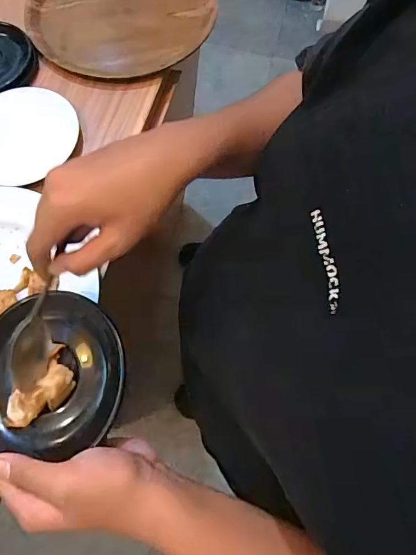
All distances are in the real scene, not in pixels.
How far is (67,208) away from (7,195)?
235mm

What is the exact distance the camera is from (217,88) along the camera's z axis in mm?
1747

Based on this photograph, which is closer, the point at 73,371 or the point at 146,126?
the point at 73,371

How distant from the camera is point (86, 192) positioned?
269 millimetres

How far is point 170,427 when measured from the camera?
1367 mm

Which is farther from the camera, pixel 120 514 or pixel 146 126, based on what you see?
pixel 146 126

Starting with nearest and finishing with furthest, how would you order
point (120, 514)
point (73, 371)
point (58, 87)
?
1. point (120, 514)
2. point (73, 371)
3. point (58, 87)

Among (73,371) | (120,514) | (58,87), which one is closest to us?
(120,514)

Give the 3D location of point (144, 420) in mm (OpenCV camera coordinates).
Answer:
(-205, 383, 1352)

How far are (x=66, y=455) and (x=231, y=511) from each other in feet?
0.441

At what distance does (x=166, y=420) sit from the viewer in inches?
53.93

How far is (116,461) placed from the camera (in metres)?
0.355

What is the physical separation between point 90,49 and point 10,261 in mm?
327

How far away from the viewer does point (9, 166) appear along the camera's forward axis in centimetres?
45.3

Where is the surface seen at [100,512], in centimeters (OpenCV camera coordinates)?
(-8.3, 15.7, 34.2)

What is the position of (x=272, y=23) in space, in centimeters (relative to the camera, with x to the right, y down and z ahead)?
(31.2, -122.7, 178.5)

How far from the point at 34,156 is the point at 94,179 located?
0.790 feet

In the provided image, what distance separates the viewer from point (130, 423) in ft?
4.370

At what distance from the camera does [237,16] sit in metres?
1.794

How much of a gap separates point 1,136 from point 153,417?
1.064m

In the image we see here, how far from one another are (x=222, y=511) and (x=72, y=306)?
0.646 feet

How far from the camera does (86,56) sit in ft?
1.706
